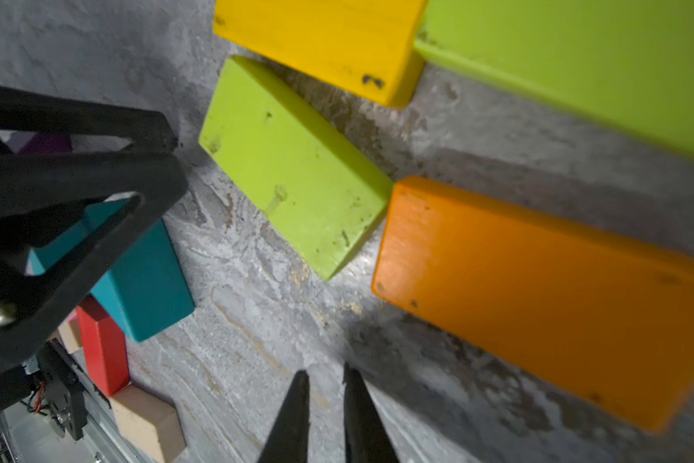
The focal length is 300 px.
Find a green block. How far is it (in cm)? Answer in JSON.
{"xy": [290, 165], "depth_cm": 8.0}
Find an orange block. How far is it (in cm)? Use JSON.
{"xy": [561, 299], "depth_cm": 5.7}
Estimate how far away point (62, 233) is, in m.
0.123
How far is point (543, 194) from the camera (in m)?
0.066
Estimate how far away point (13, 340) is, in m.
0.093
